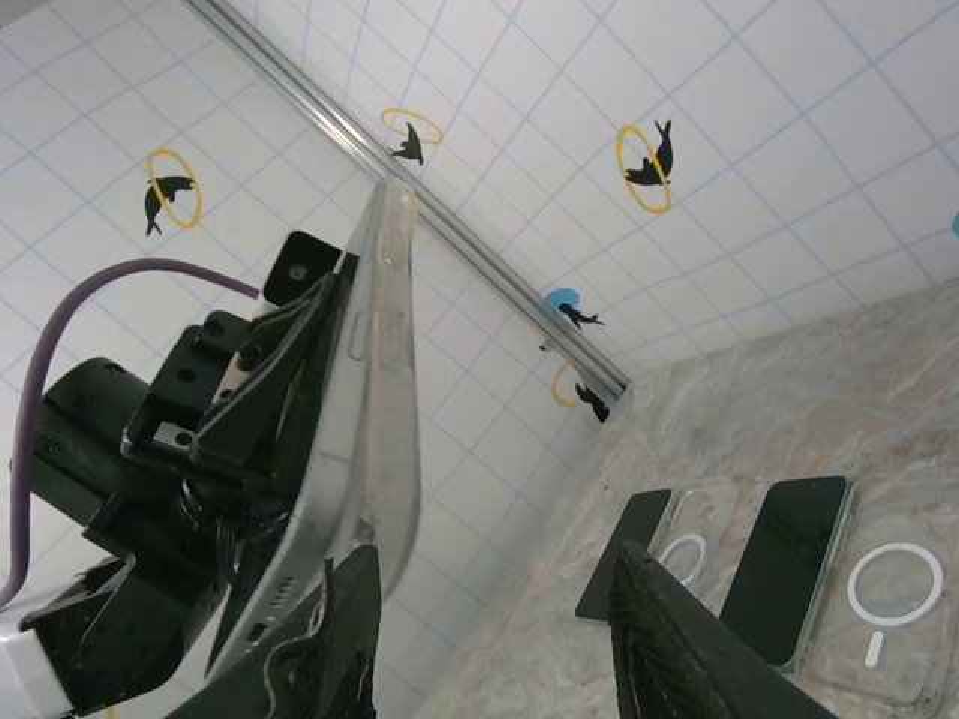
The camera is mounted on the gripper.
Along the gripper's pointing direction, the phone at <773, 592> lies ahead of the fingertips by 0.220 m.
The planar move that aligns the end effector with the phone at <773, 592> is 0.193 m to the right and 0.244 m down.
